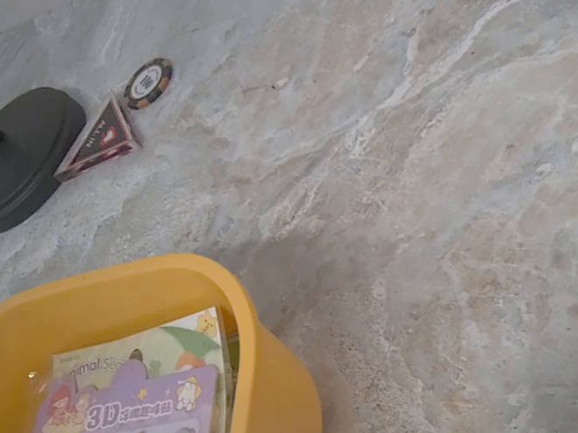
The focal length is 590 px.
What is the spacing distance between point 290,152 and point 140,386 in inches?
5.67

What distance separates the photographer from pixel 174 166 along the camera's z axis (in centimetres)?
40.9

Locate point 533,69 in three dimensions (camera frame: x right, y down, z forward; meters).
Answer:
(0.116, -0.065, 0.277)

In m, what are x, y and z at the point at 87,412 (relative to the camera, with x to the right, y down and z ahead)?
(-0.087, 0.083, 0.283)

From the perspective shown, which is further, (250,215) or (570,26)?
(250,215)

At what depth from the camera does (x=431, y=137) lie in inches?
11.51

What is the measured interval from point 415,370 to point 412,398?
0.037 ft

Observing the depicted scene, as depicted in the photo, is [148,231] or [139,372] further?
[148,231]

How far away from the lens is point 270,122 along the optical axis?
37.6 cm

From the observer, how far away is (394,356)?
9.37 inches

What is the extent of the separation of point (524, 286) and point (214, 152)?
225mm

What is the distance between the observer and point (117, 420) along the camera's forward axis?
0.269m

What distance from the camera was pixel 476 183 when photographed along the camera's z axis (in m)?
0.261

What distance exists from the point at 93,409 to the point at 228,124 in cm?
18.3

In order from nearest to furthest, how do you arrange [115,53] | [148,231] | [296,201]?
[296,201], [148,231], [115,53]

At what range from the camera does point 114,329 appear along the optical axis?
11.47 inches

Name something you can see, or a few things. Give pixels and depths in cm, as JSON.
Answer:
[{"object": "green-and-yellow sheet", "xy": [165, 339], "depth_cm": 27.3}]

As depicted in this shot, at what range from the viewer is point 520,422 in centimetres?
19.1
